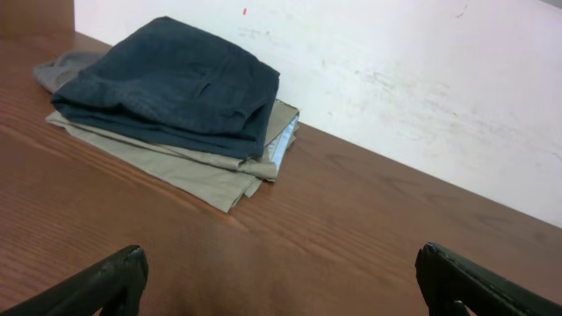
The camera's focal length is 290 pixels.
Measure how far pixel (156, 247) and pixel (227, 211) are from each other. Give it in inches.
3.4 inches
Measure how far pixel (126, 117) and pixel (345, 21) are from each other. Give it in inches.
15.5 inches
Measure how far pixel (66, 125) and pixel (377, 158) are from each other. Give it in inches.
20.9 inches
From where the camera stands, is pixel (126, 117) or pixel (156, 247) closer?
pixel (156, 247)
